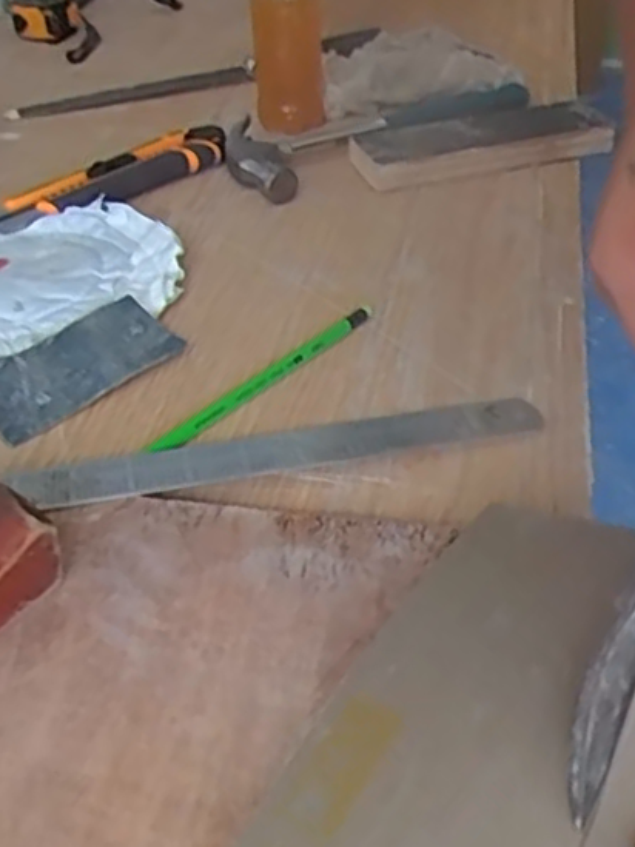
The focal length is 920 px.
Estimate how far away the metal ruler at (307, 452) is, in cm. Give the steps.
Endpoints: (16, 493), (540, 412)
True size ≈ 22.5 cm
Size in the image = √((540 - 16)² + (493 - 412)²) = 530 px
Depth = focal length × true size / size in the image = 920 × 22.5 / 530 = 39.1 cm
